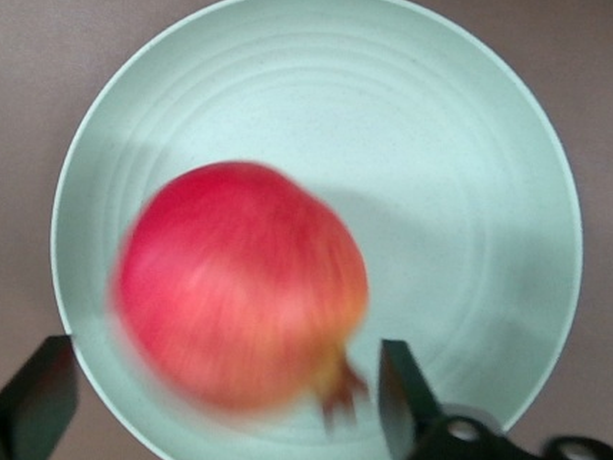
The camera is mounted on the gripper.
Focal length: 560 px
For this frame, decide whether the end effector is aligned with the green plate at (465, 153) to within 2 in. No.
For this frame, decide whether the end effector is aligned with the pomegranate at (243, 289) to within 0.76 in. Yes.
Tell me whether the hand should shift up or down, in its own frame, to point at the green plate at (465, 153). up
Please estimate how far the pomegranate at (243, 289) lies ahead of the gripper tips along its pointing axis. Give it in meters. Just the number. 0.033
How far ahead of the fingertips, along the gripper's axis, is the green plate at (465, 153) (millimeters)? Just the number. 100
